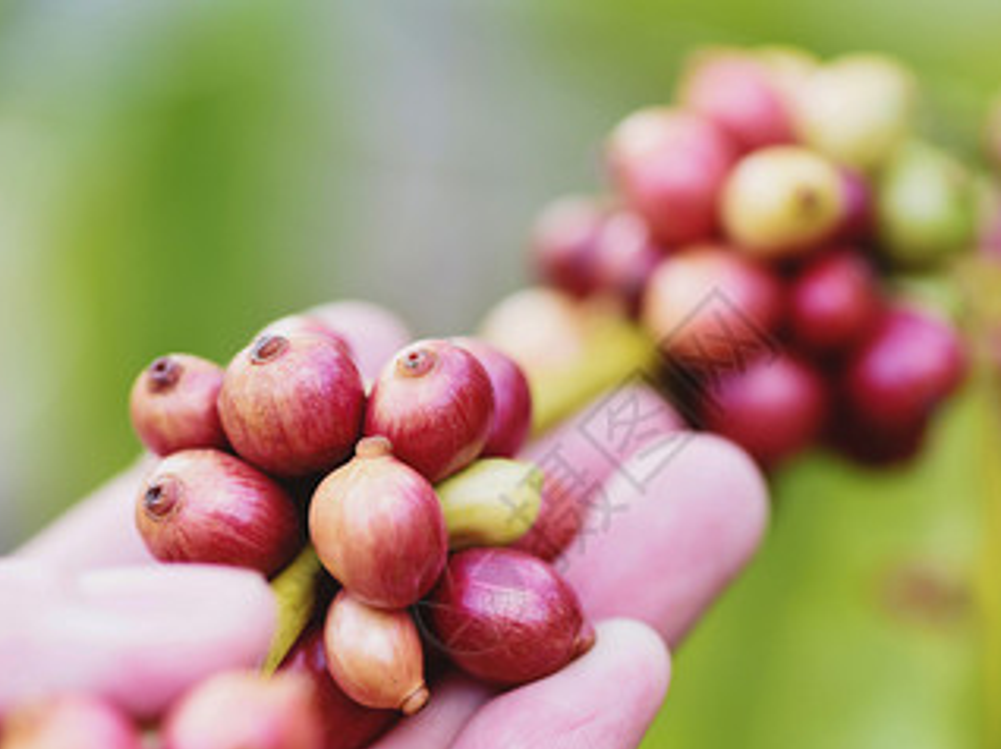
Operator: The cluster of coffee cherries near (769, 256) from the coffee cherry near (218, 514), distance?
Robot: From the cluster of coffee cherries near (769, 256) to the coffee cherry near (218, 514) it is 9.2 cm.
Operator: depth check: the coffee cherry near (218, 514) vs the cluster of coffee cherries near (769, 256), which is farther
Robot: Of the two, the coffee cherry near (218, 514) and the cluster of coffee cherries near (769, 256), the farther is the cluster of coffee cherries.
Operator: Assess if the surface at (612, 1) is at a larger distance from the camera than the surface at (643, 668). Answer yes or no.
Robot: yes
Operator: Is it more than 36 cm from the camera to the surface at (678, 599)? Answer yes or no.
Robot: no
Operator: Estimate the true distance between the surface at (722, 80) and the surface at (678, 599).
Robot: Straight-line distance, the surface at (722, 80) to the surface at (678, 599): 7.2 cm.
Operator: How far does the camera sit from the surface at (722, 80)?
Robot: From where the picture was taken, the surface at (722, 80) is about 27.7 cm away.
